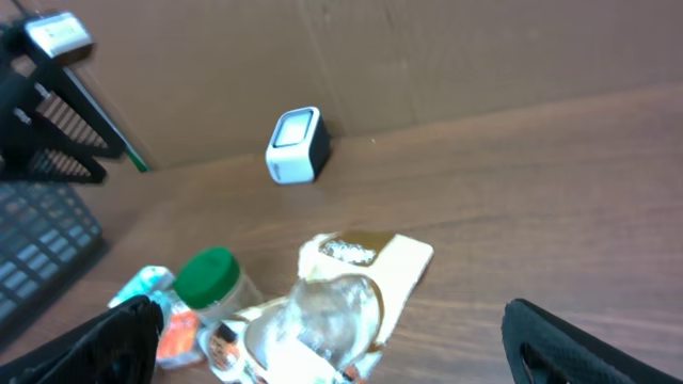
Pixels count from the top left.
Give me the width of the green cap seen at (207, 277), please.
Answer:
Roughly 6.4 centimeters.
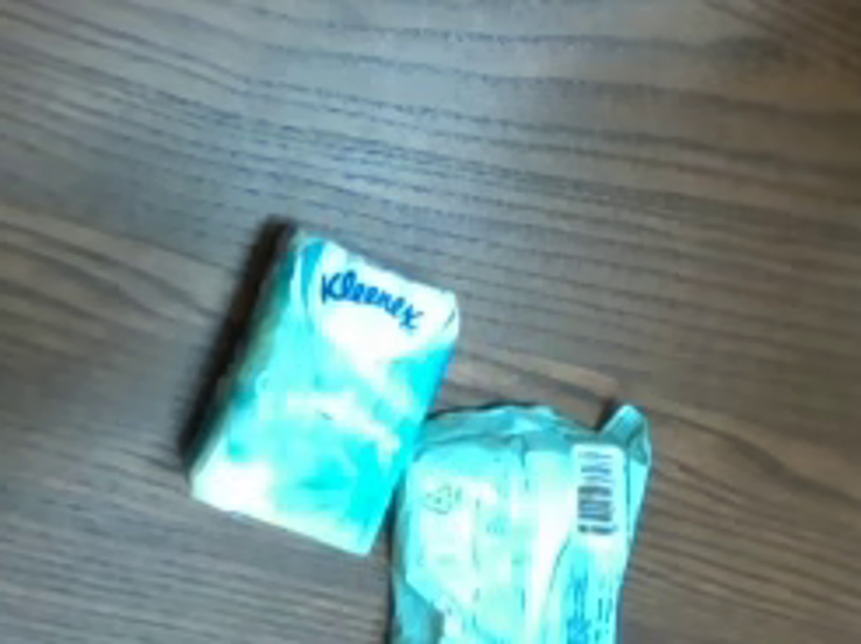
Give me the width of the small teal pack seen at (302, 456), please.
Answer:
Roughly 5.0 centimeters.
